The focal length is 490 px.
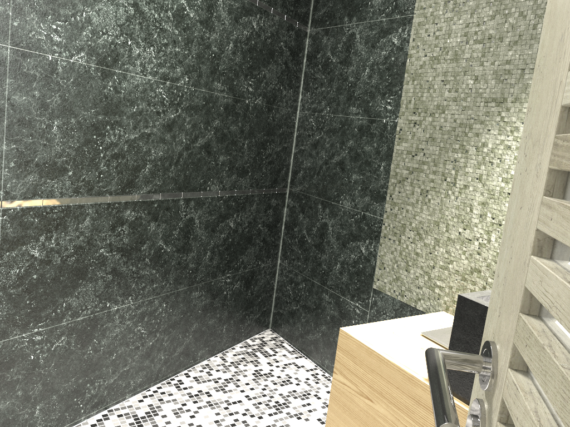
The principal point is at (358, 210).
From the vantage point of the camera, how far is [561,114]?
51 centimetres

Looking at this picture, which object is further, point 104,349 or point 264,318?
point 264,318

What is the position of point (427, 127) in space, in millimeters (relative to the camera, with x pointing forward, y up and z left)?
(2496, 426, -356)

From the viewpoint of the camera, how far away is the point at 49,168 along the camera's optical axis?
1.90 meters

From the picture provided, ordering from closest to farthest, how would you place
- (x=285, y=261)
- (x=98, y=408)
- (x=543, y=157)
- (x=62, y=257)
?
(x=543, y=157)
(x=62, y=257)
(x=98, y=408)
(x=285, y=261)

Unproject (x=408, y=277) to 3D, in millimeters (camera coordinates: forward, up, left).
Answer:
(2567, -356, -268)

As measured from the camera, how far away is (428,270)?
2.46 meters

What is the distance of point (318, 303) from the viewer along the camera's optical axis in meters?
3.20

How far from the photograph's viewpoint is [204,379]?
2.81 meters

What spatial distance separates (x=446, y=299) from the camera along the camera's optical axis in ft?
7.76

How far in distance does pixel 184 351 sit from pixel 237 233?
76 cm

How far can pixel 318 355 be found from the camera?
10.4ft

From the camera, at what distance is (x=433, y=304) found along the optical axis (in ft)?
7.96

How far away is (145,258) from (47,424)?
2.67 ft

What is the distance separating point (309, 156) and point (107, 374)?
1.75 m

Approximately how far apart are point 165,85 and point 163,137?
0.25 metres

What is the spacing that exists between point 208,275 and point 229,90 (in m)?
1.09

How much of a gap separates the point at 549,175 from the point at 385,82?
7.67 ft

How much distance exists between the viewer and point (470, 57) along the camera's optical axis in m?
2.30

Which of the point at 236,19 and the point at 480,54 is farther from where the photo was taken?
the point at 236,19

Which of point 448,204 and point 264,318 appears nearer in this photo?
point 448,204

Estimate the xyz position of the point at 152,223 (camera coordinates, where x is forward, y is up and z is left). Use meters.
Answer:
(2.43, -0.07, 1.03)

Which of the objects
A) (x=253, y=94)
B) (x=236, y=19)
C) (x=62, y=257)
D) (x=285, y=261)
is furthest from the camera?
(x=285, y=261)
